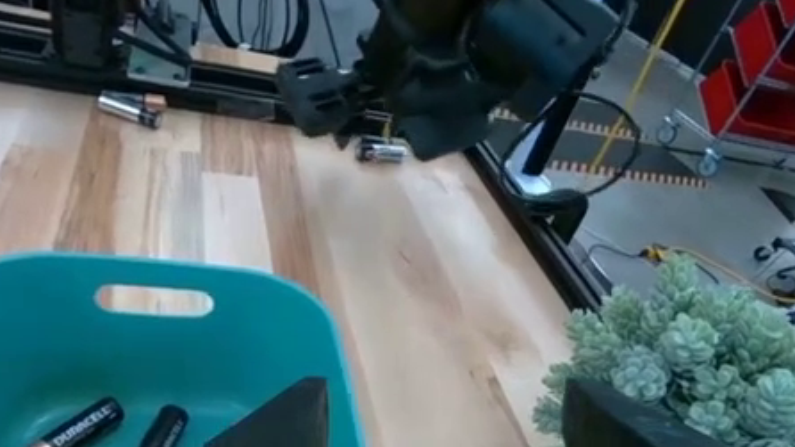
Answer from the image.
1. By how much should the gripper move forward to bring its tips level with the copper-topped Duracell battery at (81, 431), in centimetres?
11.3 centimetres
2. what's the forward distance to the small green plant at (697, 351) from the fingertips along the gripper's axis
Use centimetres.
9.9 centimetres
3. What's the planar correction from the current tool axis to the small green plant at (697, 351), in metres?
0.105 metres to the right / 0.037 metres down
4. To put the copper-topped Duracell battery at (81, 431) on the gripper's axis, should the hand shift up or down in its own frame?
down
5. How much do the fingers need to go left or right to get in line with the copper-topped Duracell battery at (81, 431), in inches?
5.6 inches to the left
